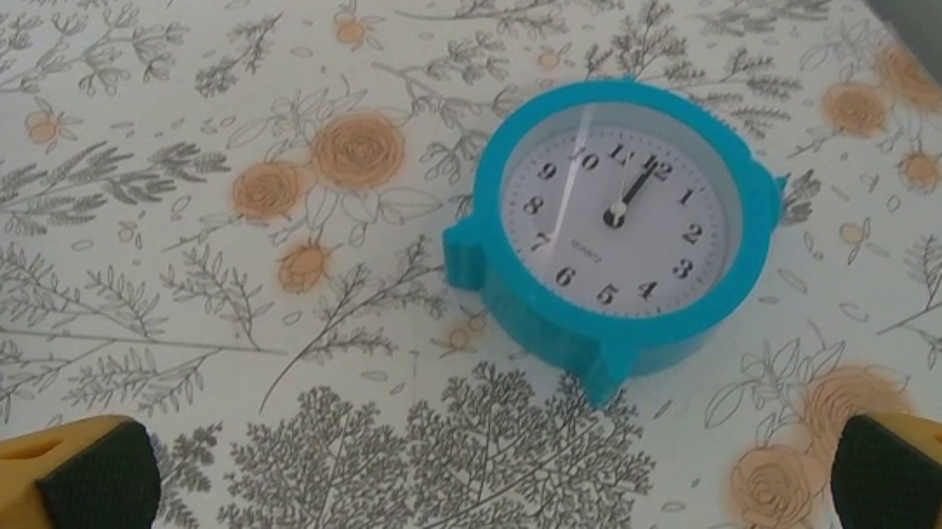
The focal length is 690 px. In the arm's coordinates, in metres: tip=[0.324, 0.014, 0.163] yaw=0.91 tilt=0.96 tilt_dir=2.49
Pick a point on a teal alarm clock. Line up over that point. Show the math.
Teal alarm clock: at (616, 228)
Where the gripper would land: (500, 523)
Offset right in the image ≈ 0.043 m
Offset up in the image ≈ 0.095 m
Image right, in the arm's axes = (cos(yaw), sin(yaw)) = (cos(0.91), sin(0.91)) = (0.614, 0.790)
Image up, in the arm's axes = (-sin(yaw), cos(yaw)) = (-0.790, 0.614)
Move = offset right × image right + offset up × image up = 0.043 × (0.614, 0.790) + 0.095 × (-0.790, 0.614) = (-0.049, 0.092) m
Goal = tip + move = (0.324, 0.014) + (-0.049, 0.092) = (0.275, 0.106) m
Length of the move = √((-0.049)² + 0.092²) = 0.104 m
Lined up to begin with (within 0.02 m)? 0.104 ≥ 0.02, so no
